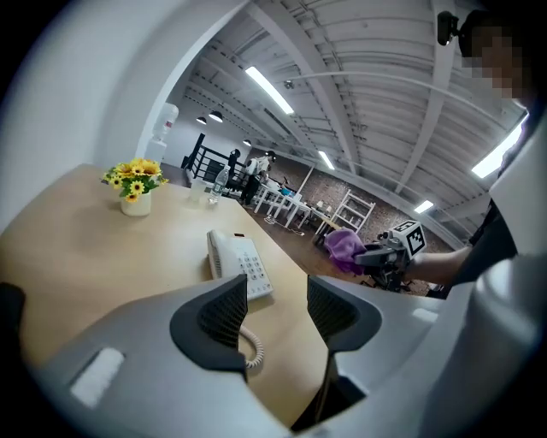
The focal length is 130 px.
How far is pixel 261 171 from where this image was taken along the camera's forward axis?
2.99 metres

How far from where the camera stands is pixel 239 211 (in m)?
0.82

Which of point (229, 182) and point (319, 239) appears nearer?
point (229, 182)

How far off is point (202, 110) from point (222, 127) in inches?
43.01

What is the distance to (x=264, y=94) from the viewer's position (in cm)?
257.2

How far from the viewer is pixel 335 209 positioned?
4.36m

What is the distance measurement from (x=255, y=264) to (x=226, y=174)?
1.823ft

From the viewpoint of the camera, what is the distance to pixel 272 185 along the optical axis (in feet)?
11.29

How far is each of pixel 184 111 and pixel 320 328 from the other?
6.36 metres

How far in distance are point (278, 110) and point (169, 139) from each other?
4202mm

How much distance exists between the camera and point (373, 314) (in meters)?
0.04

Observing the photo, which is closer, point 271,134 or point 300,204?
point 300,204

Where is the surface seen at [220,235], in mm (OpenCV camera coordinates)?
(-155, 61, 347)

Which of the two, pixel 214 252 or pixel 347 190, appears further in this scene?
pixel 347 190

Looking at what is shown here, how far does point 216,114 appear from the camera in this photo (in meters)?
3.45

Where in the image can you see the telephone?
(239, 262)

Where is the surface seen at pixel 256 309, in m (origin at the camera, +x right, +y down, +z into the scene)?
(-0.046, 0.239, 0.279)

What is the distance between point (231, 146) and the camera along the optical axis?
17.259 feet
